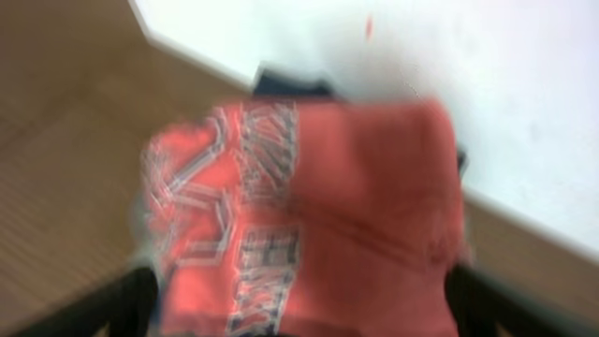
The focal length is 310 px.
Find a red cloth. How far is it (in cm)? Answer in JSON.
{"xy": [304, 195], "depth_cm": 22.6}
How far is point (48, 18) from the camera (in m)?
0.36
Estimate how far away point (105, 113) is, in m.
0.42
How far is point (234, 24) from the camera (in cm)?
37.1
